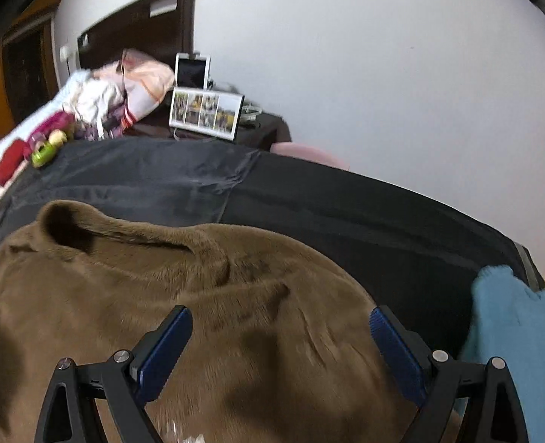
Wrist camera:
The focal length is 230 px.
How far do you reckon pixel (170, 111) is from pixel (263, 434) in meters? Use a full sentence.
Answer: distance from pixel (170, 111) to pixel (263, 434) is roughly 0.908 m
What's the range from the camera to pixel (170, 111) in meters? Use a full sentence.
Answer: The depth of pixel (170, 111) is 0.732 m.
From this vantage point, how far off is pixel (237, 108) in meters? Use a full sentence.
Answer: From the viewpoint of this photo, pixel (237, 108) is 0.629 m away.
